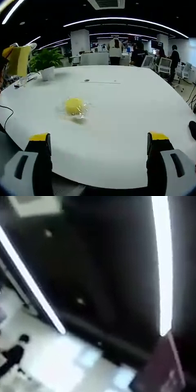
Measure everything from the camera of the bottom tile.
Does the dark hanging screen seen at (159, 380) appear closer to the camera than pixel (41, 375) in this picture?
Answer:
yes
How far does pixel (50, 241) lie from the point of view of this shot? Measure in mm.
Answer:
3160 mm
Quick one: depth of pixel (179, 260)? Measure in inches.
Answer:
83.5 in
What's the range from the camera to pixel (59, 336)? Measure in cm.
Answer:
526.2 cm
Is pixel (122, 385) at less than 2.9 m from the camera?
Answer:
no
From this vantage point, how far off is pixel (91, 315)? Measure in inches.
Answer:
167.4 in
